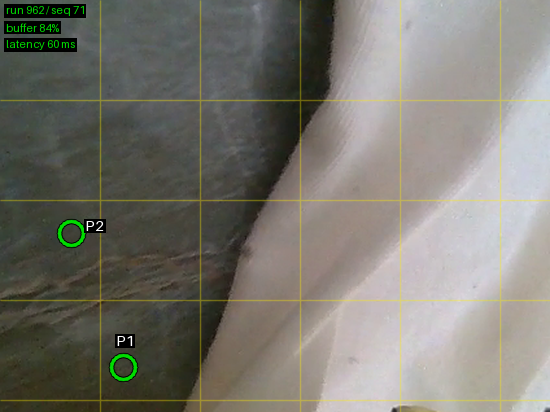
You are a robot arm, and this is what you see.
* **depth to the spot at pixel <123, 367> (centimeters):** 8
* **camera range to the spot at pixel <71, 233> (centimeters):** 6
